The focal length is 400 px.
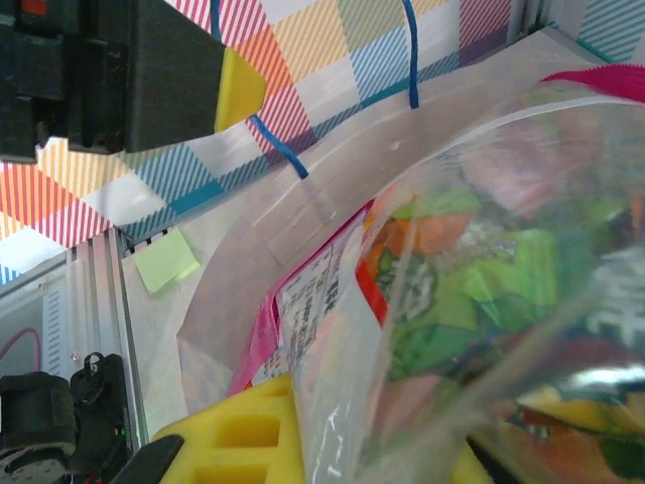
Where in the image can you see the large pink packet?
(475, 303)

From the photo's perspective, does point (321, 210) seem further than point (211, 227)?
No

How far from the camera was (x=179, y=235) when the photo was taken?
565 millimetres

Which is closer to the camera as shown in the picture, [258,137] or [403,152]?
[403,152]

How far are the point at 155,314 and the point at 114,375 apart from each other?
8.7 centimetres

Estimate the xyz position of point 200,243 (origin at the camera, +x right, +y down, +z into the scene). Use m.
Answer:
(-0.166, 0.000, 0.557)

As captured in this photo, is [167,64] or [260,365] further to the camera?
[167,64]

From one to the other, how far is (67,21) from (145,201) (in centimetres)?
53.1

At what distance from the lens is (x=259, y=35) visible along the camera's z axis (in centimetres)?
48.6

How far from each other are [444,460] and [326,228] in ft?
0.62

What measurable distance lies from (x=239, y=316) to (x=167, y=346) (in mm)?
331

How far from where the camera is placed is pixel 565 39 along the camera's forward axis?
22.23 inches

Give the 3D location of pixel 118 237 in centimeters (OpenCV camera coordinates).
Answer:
(-31.6, -0.9, 62.3)

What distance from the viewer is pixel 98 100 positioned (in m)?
0.15

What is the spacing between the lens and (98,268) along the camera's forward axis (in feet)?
1.95

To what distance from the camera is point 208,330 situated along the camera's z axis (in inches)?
7.64

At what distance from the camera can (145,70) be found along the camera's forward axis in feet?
0.47

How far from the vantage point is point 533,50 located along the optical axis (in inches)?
21.93
